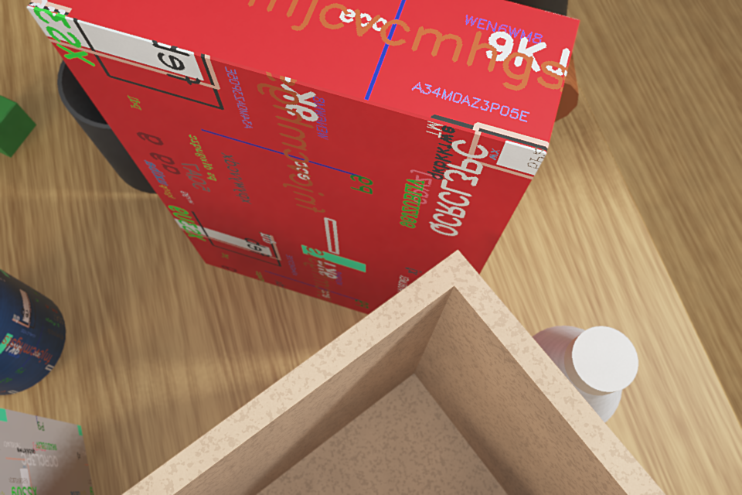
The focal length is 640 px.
What is the distance between the camera and the surface at (434, 389) (cm)? Tell me briefly.
Depth: 43.6 cm.

Please give distance of the box at pixel (325, 126) from the surface at (2, 26). Answer in cm. Tell me briefly.
48.0 cm or so.

I'm wondering how far the surface at (434, 389) is from the surface at (42, 329). Answer in cm. Tell me briefly.
Looks like 27.0 cm.

How far away from the viewer does the box at pixel (325, 126) sit (cm)? Answer in a sentence.
I'd estimate 24.3 cm.

